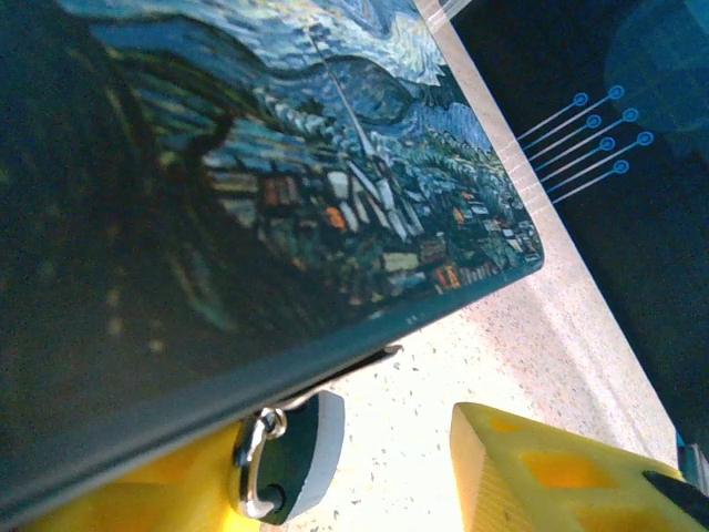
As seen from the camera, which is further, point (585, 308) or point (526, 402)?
point (585, 308)

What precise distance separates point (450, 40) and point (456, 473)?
1.986 feet

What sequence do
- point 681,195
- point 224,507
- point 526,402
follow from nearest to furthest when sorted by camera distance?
point 224,507
point 526,402
point 681,195

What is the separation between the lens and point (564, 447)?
69mm

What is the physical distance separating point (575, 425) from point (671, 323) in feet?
1.287

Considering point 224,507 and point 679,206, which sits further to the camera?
point 679,206

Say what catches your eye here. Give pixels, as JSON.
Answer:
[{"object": "painted box", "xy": [277, 188]}, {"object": "padlock", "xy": [290, 447]}]

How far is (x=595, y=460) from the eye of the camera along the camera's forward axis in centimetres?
6.5

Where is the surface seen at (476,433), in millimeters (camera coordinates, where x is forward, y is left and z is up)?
(73, -21, -29)

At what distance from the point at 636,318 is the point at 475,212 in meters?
0.624

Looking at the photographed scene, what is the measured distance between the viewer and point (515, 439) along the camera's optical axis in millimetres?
72

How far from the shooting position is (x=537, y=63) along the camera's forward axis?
631 mm

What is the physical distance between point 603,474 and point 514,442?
13 mm

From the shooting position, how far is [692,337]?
553mm

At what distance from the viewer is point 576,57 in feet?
1.970

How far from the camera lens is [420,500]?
0.146 m

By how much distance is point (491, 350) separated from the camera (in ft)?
0.788

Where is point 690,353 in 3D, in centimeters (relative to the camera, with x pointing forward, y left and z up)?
(55.5, -43.8, -11.4)
